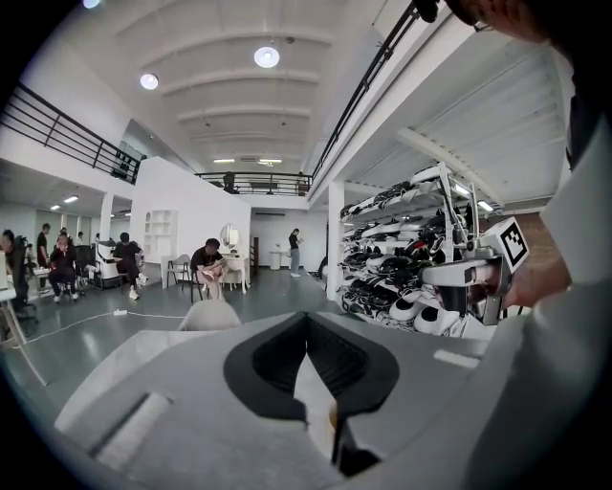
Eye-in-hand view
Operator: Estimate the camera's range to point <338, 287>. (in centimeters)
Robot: I'd say 282.6 centimeters.
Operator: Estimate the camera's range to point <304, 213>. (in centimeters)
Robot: I'd say 585.6 centimeters.
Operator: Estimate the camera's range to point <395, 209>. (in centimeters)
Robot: I'd say 161.9 centimeters.
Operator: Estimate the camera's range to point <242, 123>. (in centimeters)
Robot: I'd say 498.9 centimeters.
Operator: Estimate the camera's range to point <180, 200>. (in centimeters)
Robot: I'd say 312.7 centimeters.
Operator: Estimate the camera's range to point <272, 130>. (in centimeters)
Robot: I'd say 550.1 centimeters.
